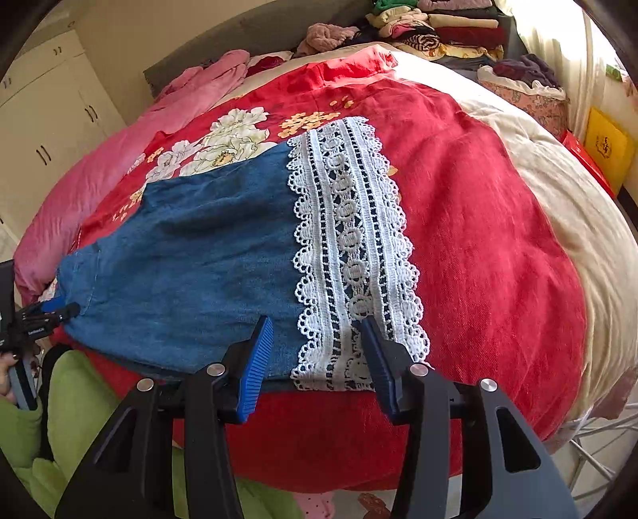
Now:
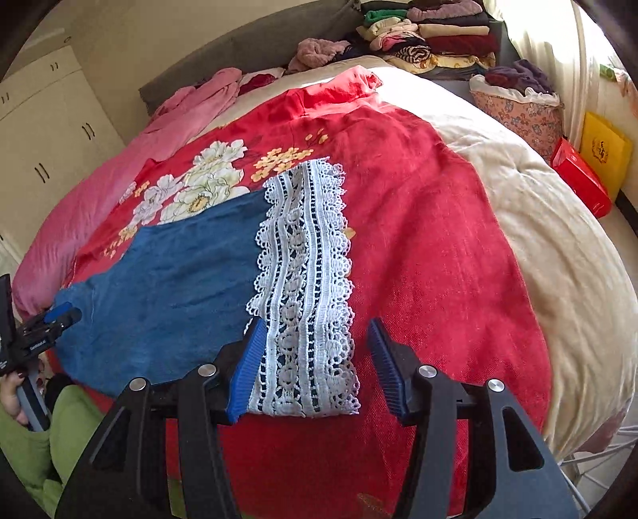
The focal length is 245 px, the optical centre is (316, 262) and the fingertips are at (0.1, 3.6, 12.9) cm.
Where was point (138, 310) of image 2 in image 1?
[153, 269]
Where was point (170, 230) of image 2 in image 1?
[189, 185]
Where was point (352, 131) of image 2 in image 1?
[379, 96]
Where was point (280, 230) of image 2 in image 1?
[320, 175]
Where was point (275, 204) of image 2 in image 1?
[310, 152]
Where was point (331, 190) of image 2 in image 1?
[373, 138]
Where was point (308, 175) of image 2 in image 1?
[344, 124]
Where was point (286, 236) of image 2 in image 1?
[327, 182]
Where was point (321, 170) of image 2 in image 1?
[358, 120]
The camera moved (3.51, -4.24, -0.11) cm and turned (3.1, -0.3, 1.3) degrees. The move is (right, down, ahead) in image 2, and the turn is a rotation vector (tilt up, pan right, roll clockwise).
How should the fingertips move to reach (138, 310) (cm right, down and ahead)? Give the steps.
In image 1: (153, 269)
Lens distortion: too large to triangulate
Depth by eye ≈ 21.0 cm
Right of the camera ≈ -19.3 cm
Down from the camera ≈ 5.1 cm
Offset = (right, down, depth) - fingertips = (-19.3, 5.1, 21.0) - (0.1, 3.6, 12.9) = (-19.4, 1.5, 8.1) cm
Between the fingers? no
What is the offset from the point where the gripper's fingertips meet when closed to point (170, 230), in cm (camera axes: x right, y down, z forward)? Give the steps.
In image 1: (189, 185)
Lens distortion: too large to triangulate
Depth by eye ≈ 26.9 cm
Right of the camera ≈ -18.5 cm
Down from the camera ≈ -4.0 cm
Offset = (right, down, depth) - fingertips = (-18.5, -4.0, 26.9) - (0.1, 3.6, 12.9) = (-18.6, -7.6, 14.0) cm
Between the fingers? no
